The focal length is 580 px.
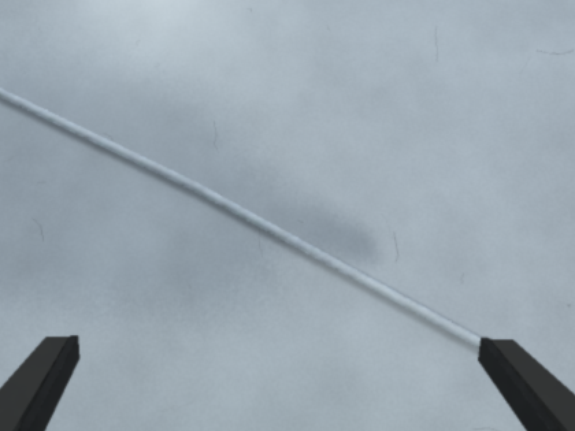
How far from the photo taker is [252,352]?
18.5cm

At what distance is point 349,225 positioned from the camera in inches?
7.81

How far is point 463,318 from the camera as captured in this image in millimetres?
191

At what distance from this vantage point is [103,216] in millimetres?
196

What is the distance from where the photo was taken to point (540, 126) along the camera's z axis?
212mm

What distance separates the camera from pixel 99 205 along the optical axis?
0.197 metres

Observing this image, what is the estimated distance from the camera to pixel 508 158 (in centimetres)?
20.8

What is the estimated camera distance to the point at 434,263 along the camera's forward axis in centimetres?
19.6

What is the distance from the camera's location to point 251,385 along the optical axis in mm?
182

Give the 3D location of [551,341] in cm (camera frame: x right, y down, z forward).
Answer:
(8.1, 3.9, 19.0)
